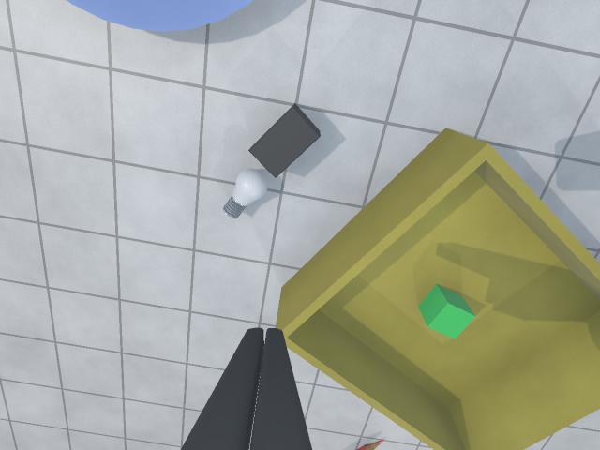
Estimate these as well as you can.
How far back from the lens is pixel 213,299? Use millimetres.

Maybe 262 mm.

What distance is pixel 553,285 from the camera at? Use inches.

Estimated at 9.5 in.

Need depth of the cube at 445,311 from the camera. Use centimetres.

That's 22.7 cm.

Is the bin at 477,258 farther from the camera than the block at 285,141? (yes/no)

Yes

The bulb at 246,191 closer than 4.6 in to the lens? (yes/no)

No

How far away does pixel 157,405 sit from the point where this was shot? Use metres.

Estimated at 0.311 m.

